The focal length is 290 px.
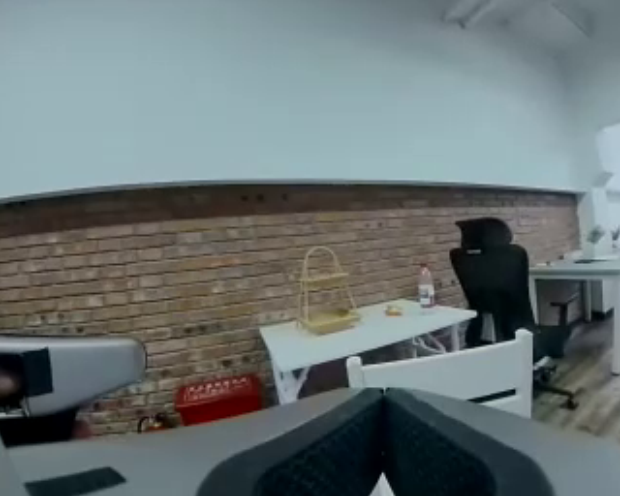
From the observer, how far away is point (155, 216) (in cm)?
134.9

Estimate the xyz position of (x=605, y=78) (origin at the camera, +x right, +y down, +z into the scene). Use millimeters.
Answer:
(2813, -1759, 1731)

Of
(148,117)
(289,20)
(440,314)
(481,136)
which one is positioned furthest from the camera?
(481,136)

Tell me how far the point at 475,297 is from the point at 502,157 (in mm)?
1120

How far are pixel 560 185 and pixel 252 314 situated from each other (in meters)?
2.723

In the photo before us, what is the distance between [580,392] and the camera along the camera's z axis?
1.222 m

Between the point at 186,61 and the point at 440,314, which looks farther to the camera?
the point at 186,61

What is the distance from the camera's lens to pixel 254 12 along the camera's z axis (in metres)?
1.379

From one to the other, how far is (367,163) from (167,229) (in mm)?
1027

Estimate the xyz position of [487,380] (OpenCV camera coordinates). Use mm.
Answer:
(335, 266, 475)

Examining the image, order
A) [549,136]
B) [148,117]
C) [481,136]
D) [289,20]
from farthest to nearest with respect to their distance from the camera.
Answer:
1. [549,136]
2. [481,136]
3. [289,20]
4. [148,117]

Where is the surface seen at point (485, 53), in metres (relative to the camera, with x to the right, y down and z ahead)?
(1.329, -1.607, 1.825)

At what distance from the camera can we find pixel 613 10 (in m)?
1.424

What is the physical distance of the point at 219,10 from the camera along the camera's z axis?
1.332 metres

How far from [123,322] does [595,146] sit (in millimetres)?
3988

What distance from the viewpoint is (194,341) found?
1.350m

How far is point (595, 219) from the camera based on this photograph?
207.1 cm

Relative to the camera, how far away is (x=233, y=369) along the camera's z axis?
138.2cm

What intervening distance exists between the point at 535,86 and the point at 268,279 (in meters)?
2.842

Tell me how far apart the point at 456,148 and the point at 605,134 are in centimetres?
231.8

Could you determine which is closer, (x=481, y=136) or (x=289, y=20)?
(x=289, y=20)

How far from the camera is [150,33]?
1.239m

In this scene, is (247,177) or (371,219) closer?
(247,177)
